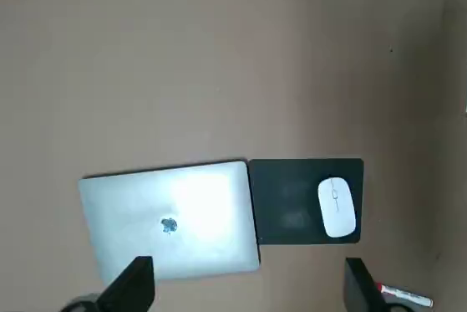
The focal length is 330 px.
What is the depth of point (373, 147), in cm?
58.0
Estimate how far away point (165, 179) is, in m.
0.577
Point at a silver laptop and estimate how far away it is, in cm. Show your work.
Pixel: (186, 217)
Endpoints: (90, 233), (252, 215)
Span in the image = √((252 − 90)² + (233 − 215)²) = 163 px
Real span ≈ 30.4 cm
Depth = focal length × real span / span in the image = 330 × 30.4 / 163 = 61.5 cm
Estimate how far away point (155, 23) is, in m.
0.539
